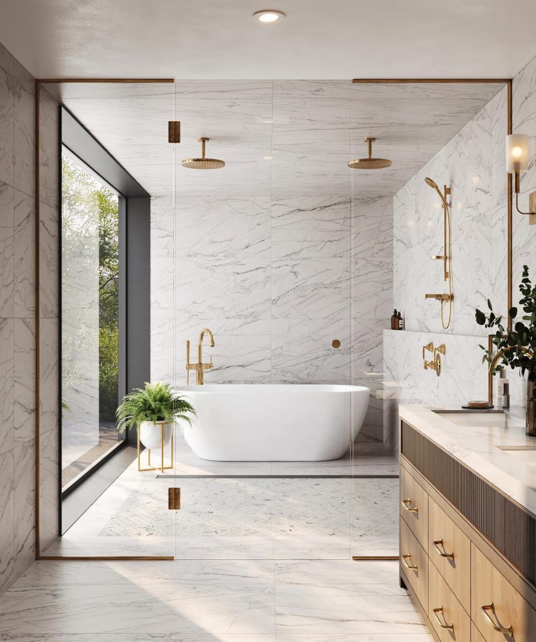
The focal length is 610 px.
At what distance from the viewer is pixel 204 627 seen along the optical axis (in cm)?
268

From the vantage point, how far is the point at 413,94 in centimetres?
343

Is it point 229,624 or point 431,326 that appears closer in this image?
point 229,624

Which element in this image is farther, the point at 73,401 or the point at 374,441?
the point at 73,401

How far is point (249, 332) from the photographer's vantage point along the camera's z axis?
11.1 feet

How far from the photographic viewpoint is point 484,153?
3.40 metres

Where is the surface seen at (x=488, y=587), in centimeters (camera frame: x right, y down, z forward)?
(66, 80, 183)

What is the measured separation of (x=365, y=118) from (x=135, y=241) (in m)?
1.52

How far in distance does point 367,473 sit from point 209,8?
2493 millimetres

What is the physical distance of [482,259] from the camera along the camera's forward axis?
3449 millimetres

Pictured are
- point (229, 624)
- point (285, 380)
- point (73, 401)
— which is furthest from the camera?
point (73, 401)

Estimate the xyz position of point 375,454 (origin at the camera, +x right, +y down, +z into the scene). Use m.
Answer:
(0.60, 0.75, 3.43)

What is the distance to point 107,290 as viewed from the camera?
402 cm

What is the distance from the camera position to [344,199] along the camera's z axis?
11.2 ft

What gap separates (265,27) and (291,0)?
0.85ft

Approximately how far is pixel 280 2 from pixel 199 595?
8.90ft

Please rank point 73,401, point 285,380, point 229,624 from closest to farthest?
point 229,624 < point 285,380 < point 73,401

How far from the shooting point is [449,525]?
2.23m

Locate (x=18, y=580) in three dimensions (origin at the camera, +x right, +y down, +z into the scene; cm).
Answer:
(-130, 135, 319)

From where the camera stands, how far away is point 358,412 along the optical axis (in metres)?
3.52

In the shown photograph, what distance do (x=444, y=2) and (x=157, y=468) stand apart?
109 inches

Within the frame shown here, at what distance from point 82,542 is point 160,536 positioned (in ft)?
1.57
